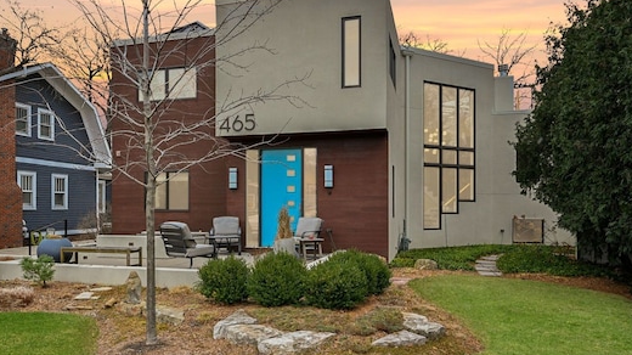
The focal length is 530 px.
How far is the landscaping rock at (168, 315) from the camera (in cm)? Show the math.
Opposite edges: (156, 313), (185, 318)
Real size ≈ 39.5 cm
Size in pixels = √((185 - 156)² + (318 - 313)²) = 29 px
Depth = focal length × real size / size in pixels = 530 × 39.5 / 29 = 721.9 cm
